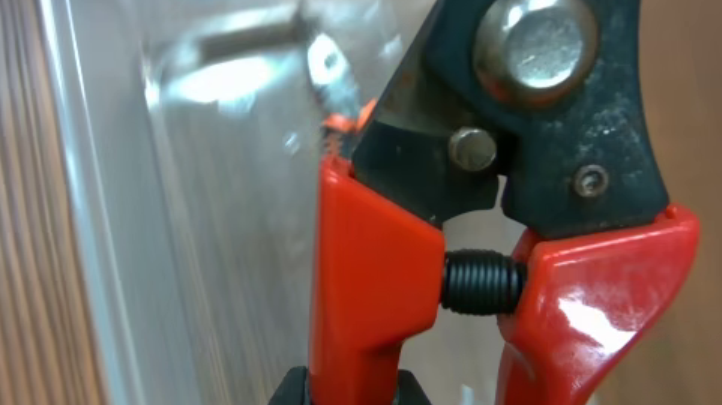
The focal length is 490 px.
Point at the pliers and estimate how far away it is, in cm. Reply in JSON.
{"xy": [509, 104], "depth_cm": 7.1}
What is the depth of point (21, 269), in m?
0.269
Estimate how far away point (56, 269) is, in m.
0.272
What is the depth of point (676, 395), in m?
0.317
